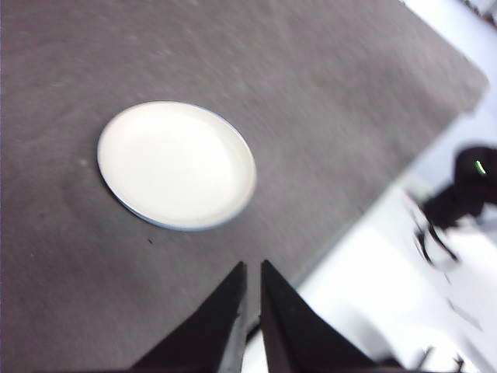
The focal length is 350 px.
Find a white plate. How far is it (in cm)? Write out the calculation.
Pixel: (175, 162)
Edge pixels: (99, 165), (255, 165)
Apparent size = 255 − 99 = 156 px
True size ≈ 21.0 cm
Depth = focal length × true size ÷ apparent size = 350 × 21.0 ÷ 156 = 47.1 cm
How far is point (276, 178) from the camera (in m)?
0.535
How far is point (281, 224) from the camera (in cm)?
49.8
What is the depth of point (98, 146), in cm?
46.3
